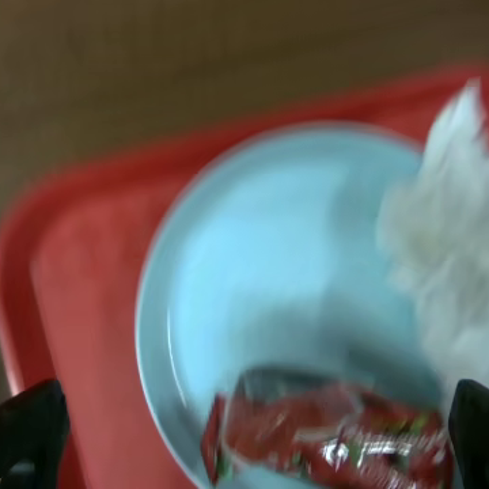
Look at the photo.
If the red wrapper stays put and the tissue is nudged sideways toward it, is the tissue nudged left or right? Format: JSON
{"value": "left"}
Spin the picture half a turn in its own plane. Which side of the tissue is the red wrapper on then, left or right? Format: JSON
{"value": "right"}
